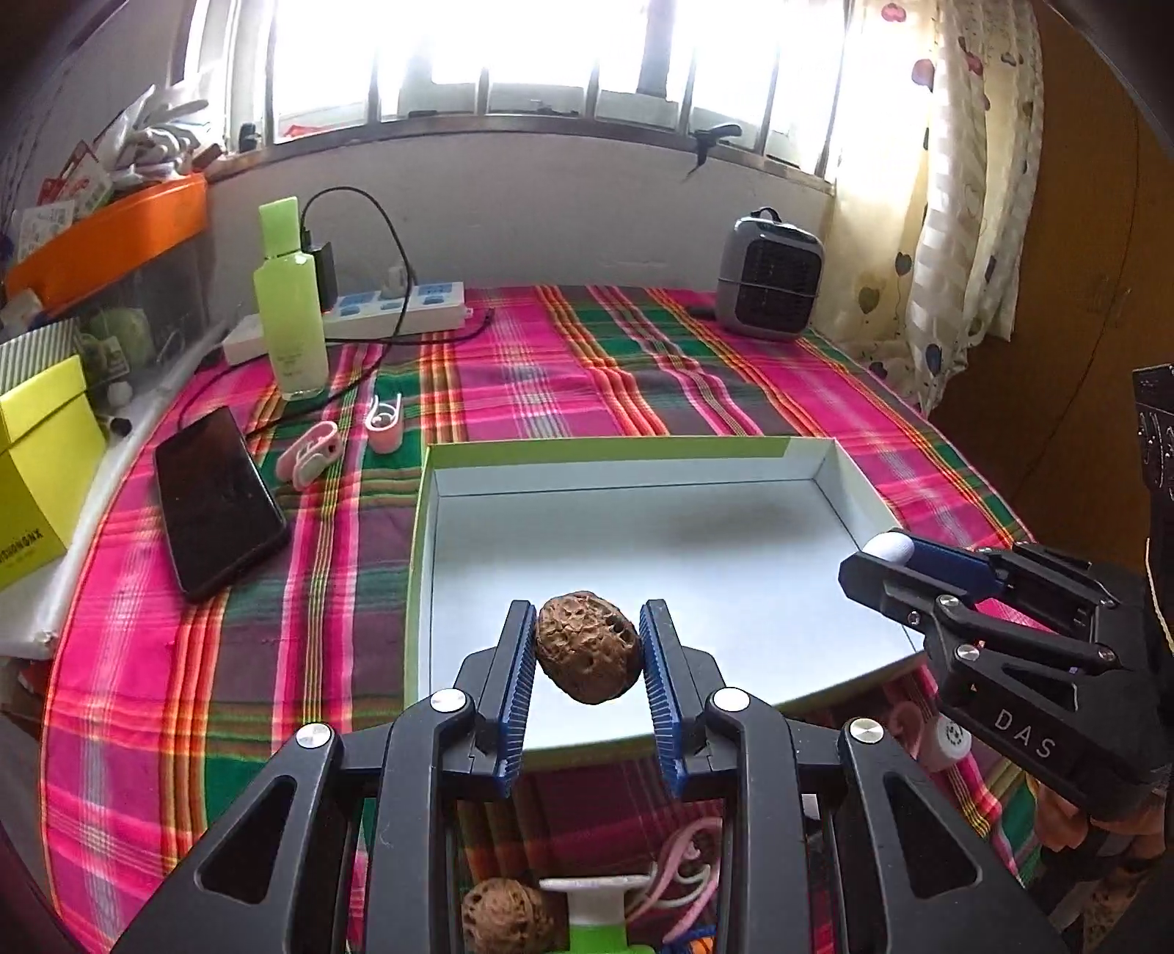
### With respect to the brown wrinkled walnut, is the phone on the right or the left as seen in the photo?
Left

### What horizontal direction, left or right, takes the green-edged white box at <630, 470> to the phone in this picture?
Left

### Is the brown wrinkled walnut under 0.019 metres wide? (yes/no)
No

